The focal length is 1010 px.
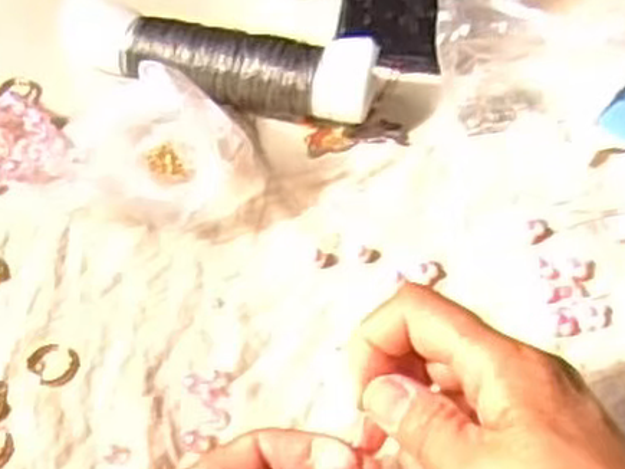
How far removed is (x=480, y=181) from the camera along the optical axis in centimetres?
52.9

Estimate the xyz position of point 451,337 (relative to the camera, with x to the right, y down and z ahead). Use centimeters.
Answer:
(4.7, 3.5, 34.7)

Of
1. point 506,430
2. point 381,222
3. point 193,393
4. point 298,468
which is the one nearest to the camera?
point 506,430

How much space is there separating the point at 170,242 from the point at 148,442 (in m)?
0.110

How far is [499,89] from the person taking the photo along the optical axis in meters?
0.568

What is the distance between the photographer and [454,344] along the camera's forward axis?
346 mm

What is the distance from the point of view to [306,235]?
0.512m

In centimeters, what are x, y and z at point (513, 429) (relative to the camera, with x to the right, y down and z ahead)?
(6.3, 6.1, 32.5)

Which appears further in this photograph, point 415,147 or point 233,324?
point 415,147

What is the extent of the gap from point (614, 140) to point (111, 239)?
268mm

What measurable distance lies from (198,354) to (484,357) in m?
0.170

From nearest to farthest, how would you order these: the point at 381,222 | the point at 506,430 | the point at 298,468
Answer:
the point at 506,430
the point at 298,468
the point at 381,222

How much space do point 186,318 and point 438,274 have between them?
0.123 metres

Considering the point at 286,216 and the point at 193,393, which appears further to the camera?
the point at 286,216

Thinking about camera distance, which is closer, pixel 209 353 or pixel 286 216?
pixel 209 353

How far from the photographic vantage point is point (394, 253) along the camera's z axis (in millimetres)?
505

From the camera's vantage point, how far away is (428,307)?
0.355 meters

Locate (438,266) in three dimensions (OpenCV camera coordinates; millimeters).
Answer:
(61, 15, 489)

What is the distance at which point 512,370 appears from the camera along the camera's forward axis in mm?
335

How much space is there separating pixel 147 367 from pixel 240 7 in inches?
10.19

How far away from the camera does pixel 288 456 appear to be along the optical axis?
378 millimetres

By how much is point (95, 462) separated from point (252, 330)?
0.093m

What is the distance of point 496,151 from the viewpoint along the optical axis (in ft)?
1.772
